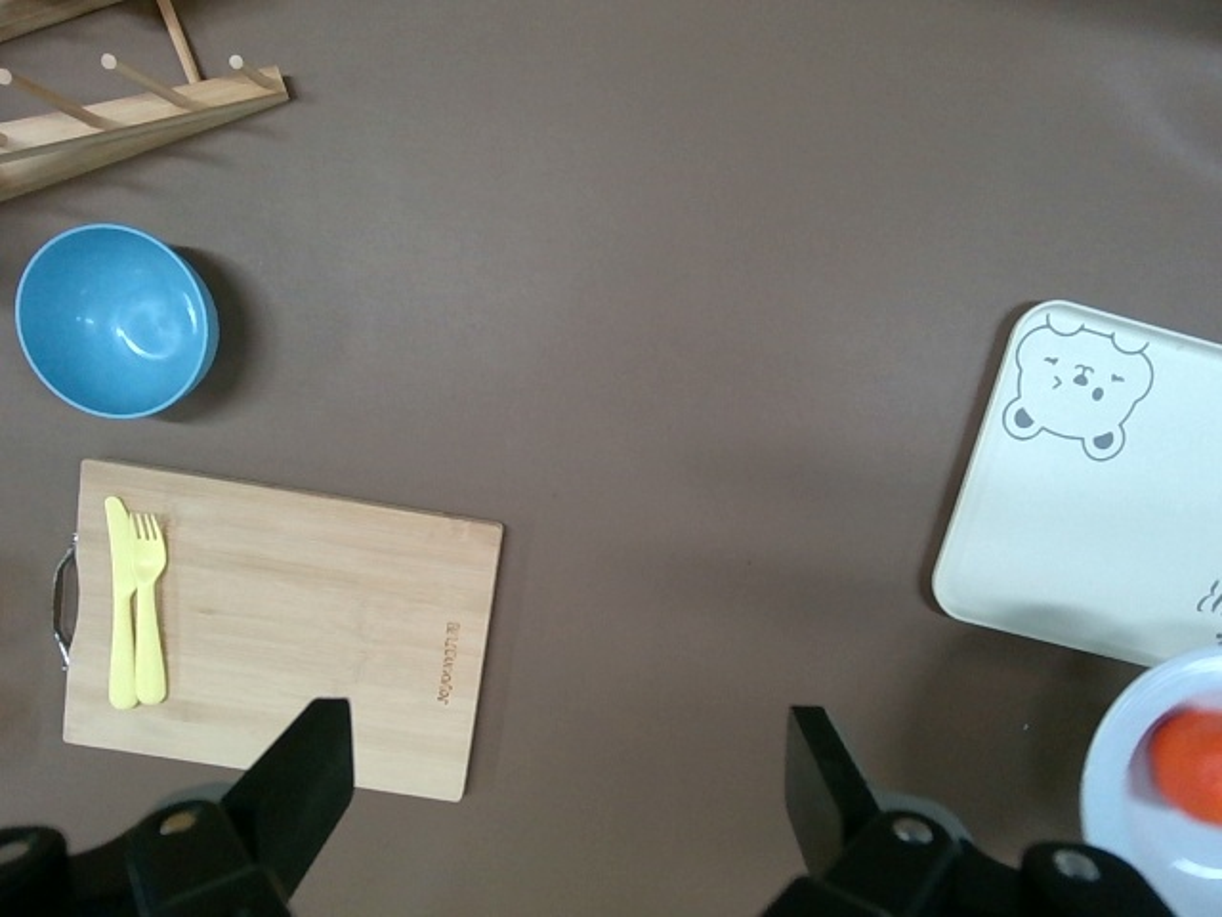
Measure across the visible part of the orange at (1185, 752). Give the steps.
Actual size ≈ 7.1 cm
Opposite edges: (1185, 709), (1185, 810)
Size in the image = 810 − 709 = 101 px
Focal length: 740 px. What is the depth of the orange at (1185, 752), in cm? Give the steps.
Distance from the camera = focal length × actual size ÷ size in the image = 740 × 7.1 ÷ 101 = 52.0 cm
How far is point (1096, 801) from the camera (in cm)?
54.2
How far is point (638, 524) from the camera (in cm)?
60.1
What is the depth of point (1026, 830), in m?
0.644
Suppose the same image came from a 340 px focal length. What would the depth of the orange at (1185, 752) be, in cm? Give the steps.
Distance from the camera = focal length × actual size ÷ size in the image = 340 × 7.1 ÷ 101 = 23.9 cm
